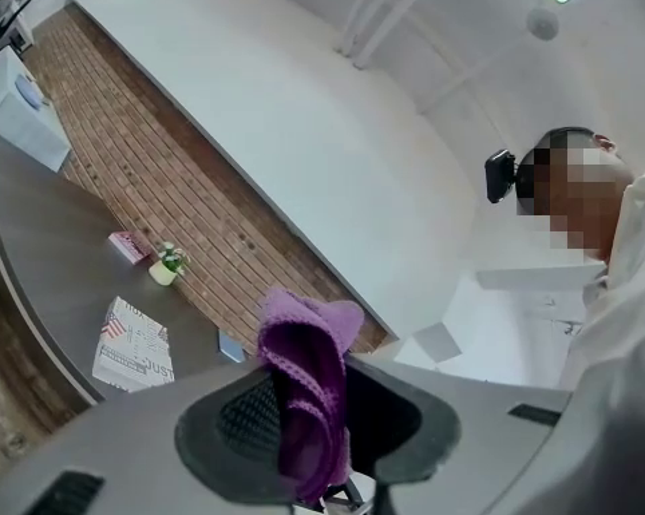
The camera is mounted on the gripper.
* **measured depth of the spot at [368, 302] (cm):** 117.0
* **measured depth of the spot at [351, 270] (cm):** 113.6
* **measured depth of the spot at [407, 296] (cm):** 128.3
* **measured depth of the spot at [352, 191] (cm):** 117.4
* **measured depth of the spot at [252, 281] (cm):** 106.1
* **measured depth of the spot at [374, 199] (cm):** 123.0
